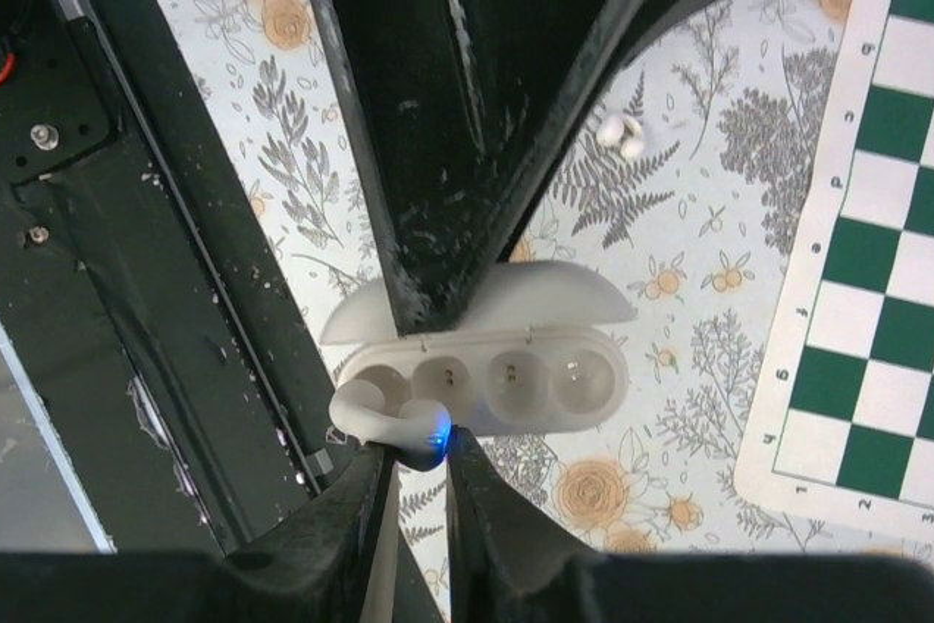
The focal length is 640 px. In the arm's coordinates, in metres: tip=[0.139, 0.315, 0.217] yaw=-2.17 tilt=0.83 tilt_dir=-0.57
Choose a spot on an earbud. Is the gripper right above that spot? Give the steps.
Earbud: pixel (416, 432)
Where the gripper would land: (421, 437)
Gap right in the image: about 0.000 m
Gap up in the image: about 0.004 m
Image right, in the arm's axes = (cos(yaw), sin(yaw)) = (cos(-2.17), sin(-2.17)) = (-0.564, -0.826)
Image up, in the arm's axes = (-sin(yaw), cos(yaw)) = (0.826, -0.564)
Move = gap right * image right + gap up * image up = 0.000 * (-0.564, -0.826) + 0.004 * (0.826, -0.564) = (0.003, -0.002) m
Goal = tip + move = (0.139, 0.315) + (0.003, -0.002) = (0.142, 0.313) m
Length of the move = sqrt(0.003^2 + (-0.002)^2) = 0.004 m
Lined up (within 0.02 m)? 0.004 < 0.02, so yes
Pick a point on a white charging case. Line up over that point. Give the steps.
White charging case: pixel (525, 373)
Where the gripper would land: (421, 437)
Gap right in the image: about 0.024 m
Gap up in the image: about 0.015 m
Image right, in the arm's axes = (cos(yaw), sin(yaw)) = (cos(-2.17), sin(-2.17)) = (-0.564, -0.826)
Image up, in the arm's axes = (-sin(yaw), cos(yaw)) = (0.826, -0.564)
Move = gap right * image right + gap up * image up = 0.024 * (-0.564, -0.826) + 0.015 * (0.826, -0.564) = (-0.001, -0.028) m
Goal = tip + move = (0.139, 0.315) + (-0.001, -0.028) = (0.138, 0.287) m
Length of the move = sqrt((-0.001)^2 + (-0.028)^2) = 0.028 m
Lined up already (within 0.02 m)? 0.028 >= 0.02, so no
